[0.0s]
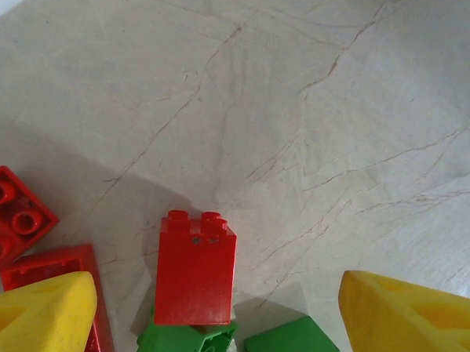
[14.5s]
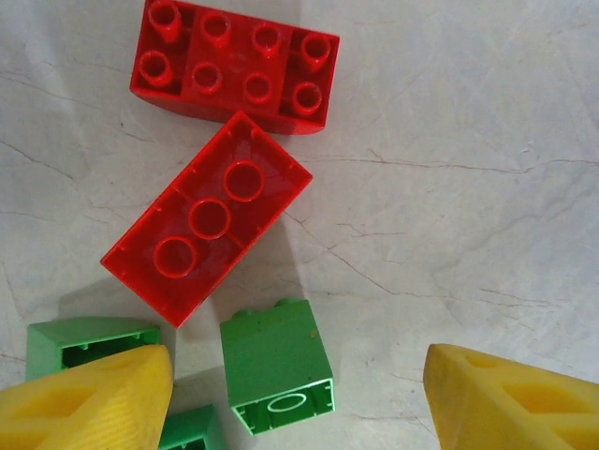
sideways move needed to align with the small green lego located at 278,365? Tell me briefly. For the small green lego located at 278,365: 0.6 centimetres to the left.
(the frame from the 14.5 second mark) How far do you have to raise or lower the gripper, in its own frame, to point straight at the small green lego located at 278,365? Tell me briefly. Jog 1.5 centimetres down.
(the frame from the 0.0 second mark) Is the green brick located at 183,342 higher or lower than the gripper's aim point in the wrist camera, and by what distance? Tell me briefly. You need 5.0 centimetres down.
